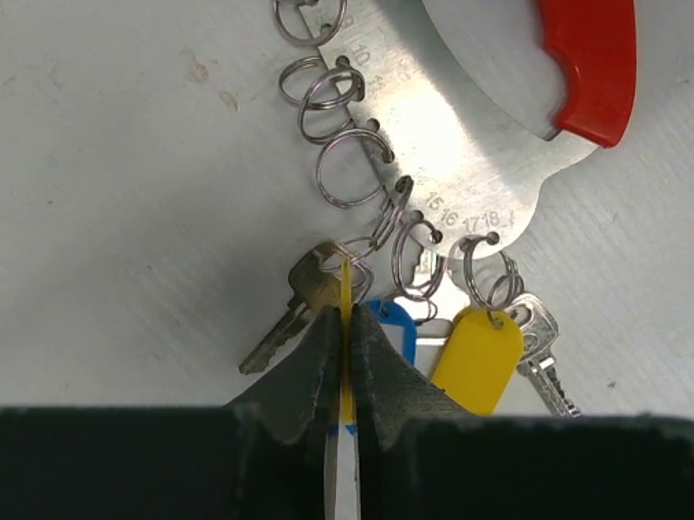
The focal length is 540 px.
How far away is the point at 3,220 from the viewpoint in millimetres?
166

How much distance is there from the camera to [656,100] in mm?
160

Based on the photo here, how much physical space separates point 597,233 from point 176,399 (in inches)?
5.69

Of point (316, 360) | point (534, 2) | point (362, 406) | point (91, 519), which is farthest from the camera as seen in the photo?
point (534, 2)

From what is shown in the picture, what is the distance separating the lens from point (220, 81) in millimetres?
159

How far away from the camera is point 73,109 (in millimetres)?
161

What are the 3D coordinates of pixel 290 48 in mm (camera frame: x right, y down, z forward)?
(-17, -63, 158)

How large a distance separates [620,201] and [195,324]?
0.455 ft

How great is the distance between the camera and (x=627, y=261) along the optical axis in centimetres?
16.8

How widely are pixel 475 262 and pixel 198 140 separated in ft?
0.305

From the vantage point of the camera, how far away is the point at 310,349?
10.9 cm

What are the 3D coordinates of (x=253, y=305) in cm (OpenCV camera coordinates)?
(-3.0, 1.4, 17.0)

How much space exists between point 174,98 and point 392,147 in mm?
67

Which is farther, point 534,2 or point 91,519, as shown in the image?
point 534,2

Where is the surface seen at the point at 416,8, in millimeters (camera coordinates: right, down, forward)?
(20, -74, 156)

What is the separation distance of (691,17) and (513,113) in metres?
0.060

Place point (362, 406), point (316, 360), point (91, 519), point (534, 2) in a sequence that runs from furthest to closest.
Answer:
point (534, 2)
point (316, 360)
point (362, 406)
point (91, 519)

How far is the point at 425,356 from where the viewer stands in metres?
0.173

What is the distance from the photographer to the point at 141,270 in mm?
169

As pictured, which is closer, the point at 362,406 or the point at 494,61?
the point at 362,406

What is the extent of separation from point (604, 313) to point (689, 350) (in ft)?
0.104

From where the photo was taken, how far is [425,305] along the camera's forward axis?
17.0 cm

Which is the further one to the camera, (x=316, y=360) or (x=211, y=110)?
(x=211, y=110)
